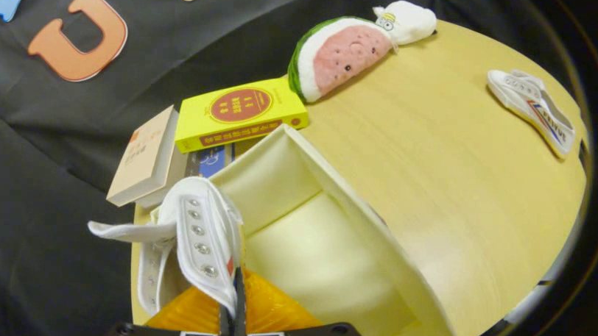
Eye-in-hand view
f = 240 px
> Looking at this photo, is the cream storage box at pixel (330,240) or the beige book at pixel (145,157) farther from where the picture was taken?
beige book
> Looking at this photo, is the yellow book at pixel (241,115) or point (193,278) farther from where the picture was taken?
yellow book at pixel (241,115)
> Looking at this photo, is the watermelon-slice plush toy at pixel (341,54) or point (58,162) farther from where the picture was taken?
point (58,162)
